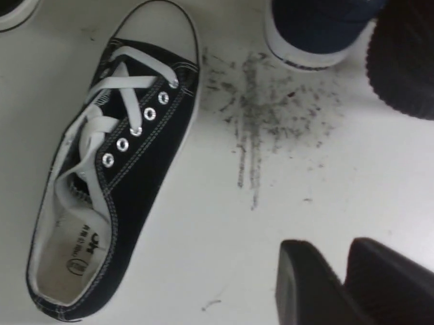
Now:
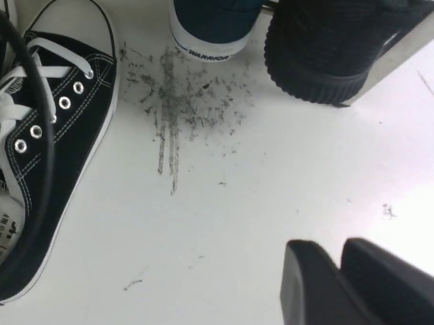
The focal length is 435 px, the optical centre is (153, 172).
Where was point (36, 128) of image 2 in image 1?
[122, 141]
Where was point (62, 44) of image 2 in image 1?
[148, 53]
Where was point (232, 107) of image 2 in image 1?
[320, 117]
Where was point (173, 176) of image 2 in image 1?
[254, 190]
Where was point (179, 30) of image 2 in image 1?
[276, 38]
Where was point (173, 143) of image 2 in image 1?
[254, 155]
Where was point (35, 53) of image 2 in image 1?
[122, 62]
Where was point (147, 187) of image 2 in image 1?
[227, 201]
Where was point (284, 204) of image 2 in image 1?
[376, 225]
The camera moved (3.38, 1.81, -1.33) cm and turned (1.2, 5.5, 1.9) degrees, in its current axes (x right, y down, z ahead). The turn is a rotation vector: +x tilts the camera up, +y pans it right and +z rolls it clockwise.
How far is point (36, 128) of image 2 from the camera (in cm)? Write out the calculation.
Same point in image 1: (122, 141)
Lens distortion: small
Without the rotation = (122, 141) rotated by (-1.2, -5.5, -1.9) degrees = (79, 152)
Shift in x = 79 - 36 = 43 px
Pixels from centre = 79 - 153 = -74 px
Depth = (focal length * move right - pixels from centre * move ahead) / shift = (435 * 3.38 - (-74) * (-1.33)) / 43 = (1470.3 - 98.42) / 43 = 1371.88 / 43 = 31.9 cm
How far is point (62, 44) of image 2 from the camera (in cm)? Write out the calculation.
Same point in image 1: (148, 53)
Lens distortion: small
Without the rotation = (148, 53) rotated by (-1.2, -5.5, -1.9) degrees = (102, 63)
Shift in x = 102 - 62 = 40 px
Pixels from centre = 102 - 153 = -51 px
Depth = (focal length * move right - pixels from centre * move ahead) / shift = (435 * 3.38 - (-51) * (-1.33)) / 40 = (1470.3 - 67.83) / 40 = 1402.47 / 40 = 35.1 cm
